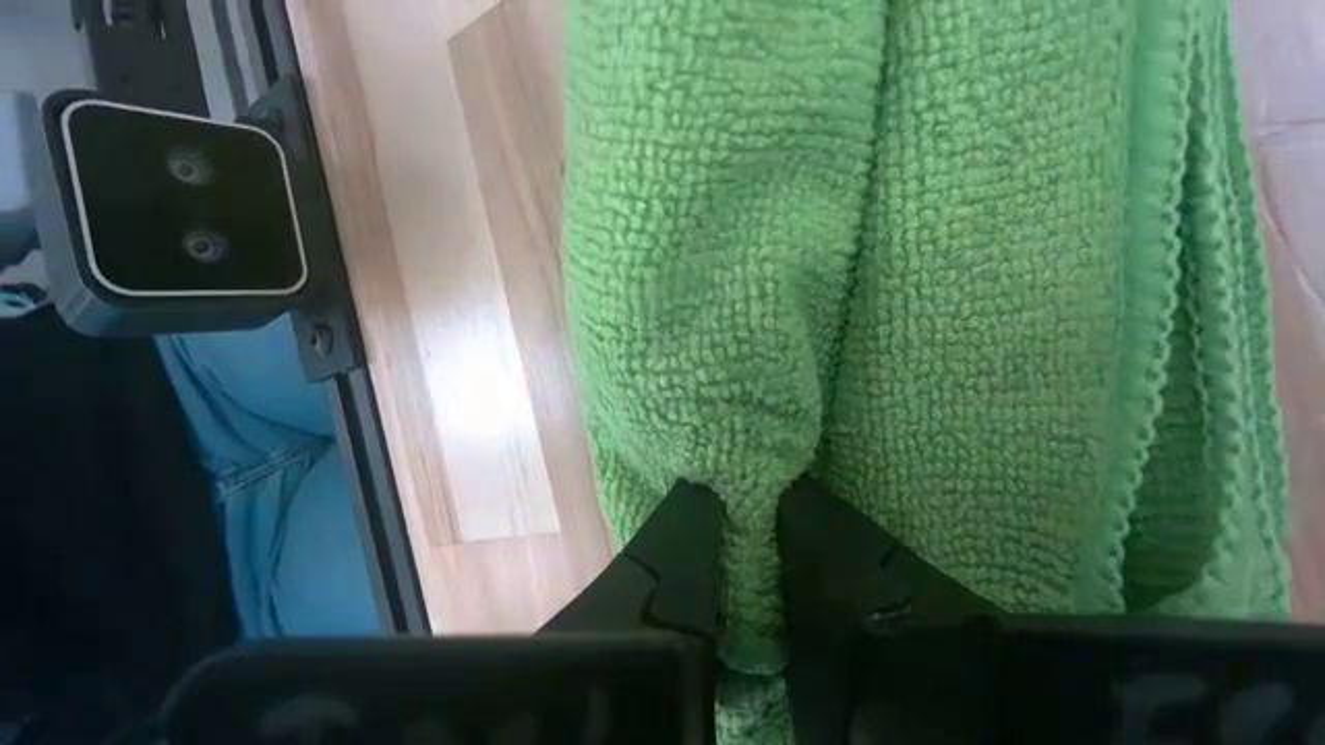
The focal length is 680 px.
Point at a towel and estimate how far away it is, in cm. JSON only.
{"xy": [891, 272], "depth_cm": 9.6}
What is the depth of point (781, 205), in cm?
9.5
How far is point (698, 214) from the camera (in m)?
0.09
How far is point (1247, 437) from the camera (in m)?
0.09
